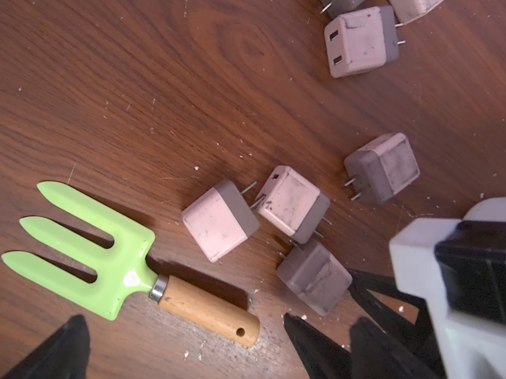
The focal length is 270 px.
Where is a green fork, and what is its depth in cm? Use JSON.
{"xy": [124, 273], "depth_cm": 19.4}
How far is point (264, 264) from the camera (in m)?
0.230
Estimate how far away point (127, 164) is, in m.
0.203
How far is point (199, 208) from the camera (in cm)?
19.5
